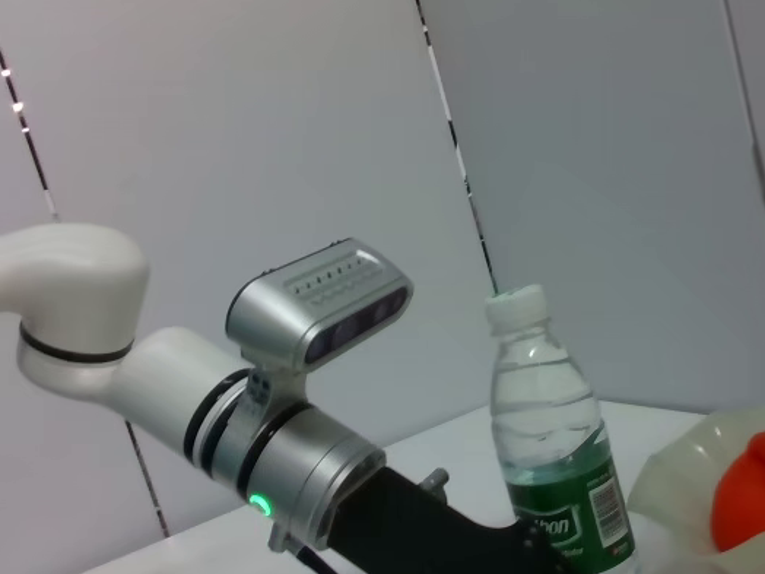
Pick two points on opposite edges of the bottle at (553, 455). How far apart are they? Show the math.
True span ≈ 5.7 cm
Endpoints: (502, 469), (608, 442)
Span in the image = √((608 − 502)² + (469 − 442)²) = 109 px
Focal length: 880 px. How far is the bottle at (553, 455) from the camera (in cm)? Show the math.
Depth = focal length × true span / span in the image = 880 × 5.7 / 109 = 46.0 cm
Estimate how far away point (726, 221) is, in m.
0.667
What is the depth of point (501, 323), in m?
0.453
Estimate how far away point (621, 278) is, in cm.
79.7
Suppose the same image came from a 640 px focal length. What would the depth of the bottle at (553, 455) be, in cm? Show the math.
Depth = focal length × true span / span in the image = 640 × 5.7 / 109 = 33.5 cm
